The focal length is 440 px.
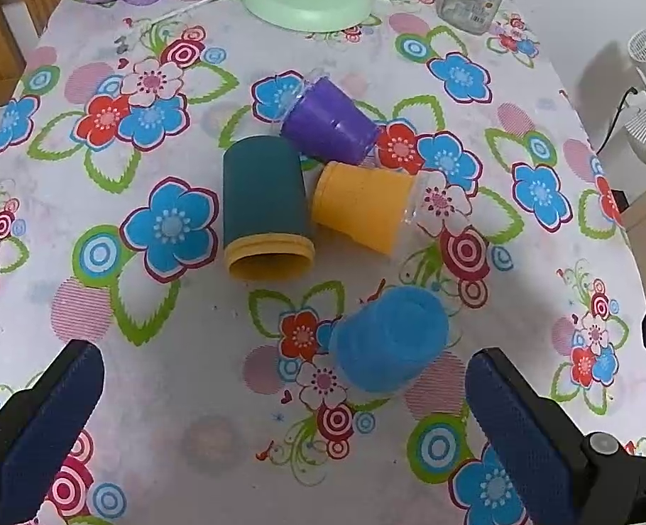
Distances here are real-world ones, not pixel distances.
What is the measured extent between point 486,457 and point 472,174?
0.891 feet

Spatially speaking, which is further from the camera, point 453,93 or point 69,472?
point 453,93

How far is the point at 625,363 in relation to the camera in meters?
0.365

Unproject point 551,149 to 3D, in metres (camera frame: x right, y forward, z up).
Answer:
(0.277, 0.458, 0.127)

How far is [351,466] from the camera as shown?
11.89 inches

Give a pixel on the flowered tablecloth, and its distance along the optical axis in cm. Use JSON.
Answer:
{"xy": [207, 433], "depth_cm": 29.6}

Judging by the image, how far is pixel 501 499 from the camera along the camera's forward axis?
0.303m

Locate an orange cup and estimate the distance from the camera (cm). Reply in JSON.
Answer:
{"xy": [358, 205], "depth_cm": 32.6}

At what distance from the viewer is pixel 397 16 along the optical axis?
0.514 m

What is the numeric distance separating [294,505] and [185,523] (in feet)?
0.266

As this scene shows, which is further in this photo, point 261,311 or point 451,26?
point 451,26

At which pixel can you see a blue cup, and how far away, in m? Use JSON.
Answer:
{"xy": [388, 340], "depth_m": 0.262}

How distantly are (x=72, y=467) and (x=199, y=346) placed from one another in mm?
143

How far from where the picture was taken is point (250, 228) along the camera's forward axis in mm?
305

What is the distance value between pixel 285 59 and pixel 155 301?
0.991 ft

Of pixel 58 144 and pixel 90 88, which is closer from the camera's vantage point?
pixel 58 144

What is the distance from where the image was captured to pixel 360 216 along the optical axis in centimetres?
32.7

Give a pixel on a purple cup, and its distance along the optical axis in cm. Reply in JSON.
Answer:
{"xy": [328, 120], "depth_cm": 35.0}

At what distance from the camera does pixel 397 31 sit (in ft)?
1.641

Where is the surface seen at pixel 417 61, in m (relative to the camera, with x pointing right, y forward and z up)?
(0.120, 0.480, 0.240)

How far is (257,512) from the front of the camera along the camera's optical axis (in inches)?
10.98

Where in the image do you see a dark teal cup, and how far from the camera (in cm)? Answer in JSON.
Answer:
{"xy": [265, 205], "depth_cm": 31.3}
